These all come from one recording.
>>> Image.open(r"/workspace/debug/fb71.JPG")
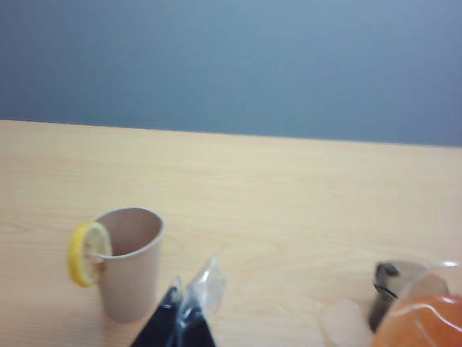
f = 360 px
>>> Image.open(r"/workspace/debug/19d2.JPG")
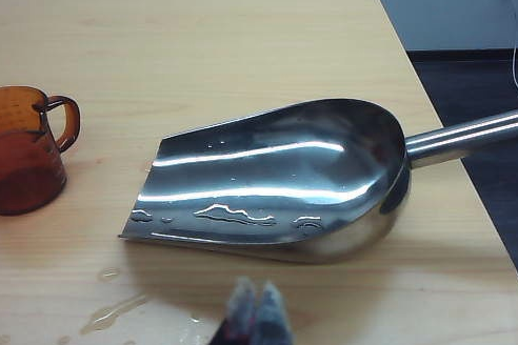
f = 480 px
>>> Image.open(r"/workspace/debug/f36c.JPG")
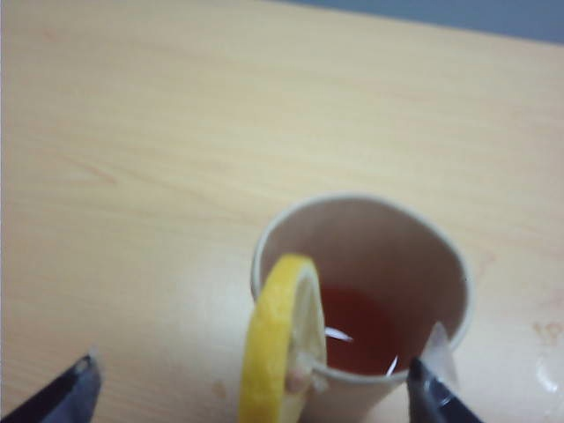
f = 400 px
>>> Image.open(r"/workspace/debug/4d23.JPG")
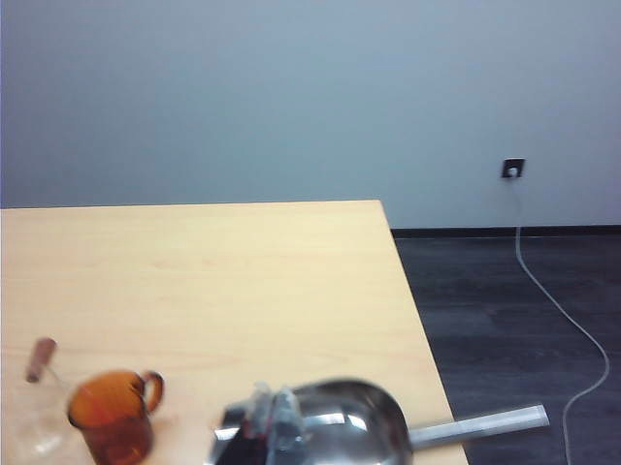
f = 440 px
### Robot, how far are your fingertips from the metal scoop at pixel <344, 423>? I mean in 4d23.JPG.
30.1 cm

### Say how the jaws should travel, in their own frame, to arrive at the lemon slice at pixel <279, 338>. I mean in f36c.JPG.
Right 0.7 cm, up 1.0 cm, forward 0.1 cm

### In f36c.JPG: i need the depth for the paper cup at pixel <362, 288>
18.9 cm

